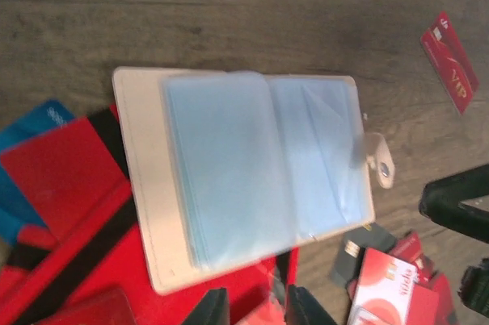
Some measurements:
Q: Which edge of the image, right or left, should be trimmed inward to remove the red credit card near <440, 41> while keeping the blue card near <14, 212>?
A: right
Q: Suppose a radar at the camera lens pinged once. Would the echo off the red credit card near <440, 41> arrive before the echo off the blue card near <14, 212>?
A: no
Q: If the true camera distance of the red credit card near <440, 41> were mistakenly recorded as the distance of the blue card near <14, 212>, would the recorded value for the blue card near <14, 212> be too high or too low?
A: too high
Q: Which vertical rule-of-thirds line is the blue card near <14, 212> nearer to: left or right?
A: left
Q: Suppose the lens faces north horizontally: is the red credit card near <440, 41> more to the east or west of the image centre?
A: east
